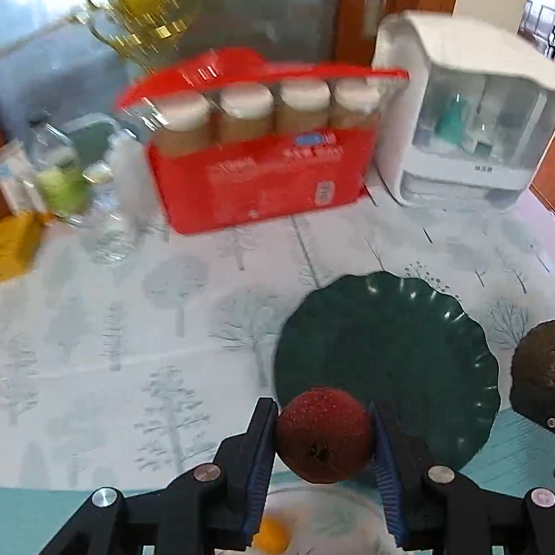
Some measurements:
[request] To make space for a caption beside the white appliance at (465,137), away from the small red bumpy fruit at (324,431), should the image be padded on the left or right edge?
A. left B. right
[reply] B.
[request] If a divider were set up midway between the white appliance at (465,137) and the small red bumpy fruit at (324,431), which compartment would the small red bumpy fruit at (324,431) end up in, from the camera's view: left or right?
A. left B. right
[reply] A.
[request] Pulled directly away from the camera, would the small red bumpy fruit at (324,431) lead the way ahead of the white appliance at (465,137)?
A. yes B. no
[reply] B.
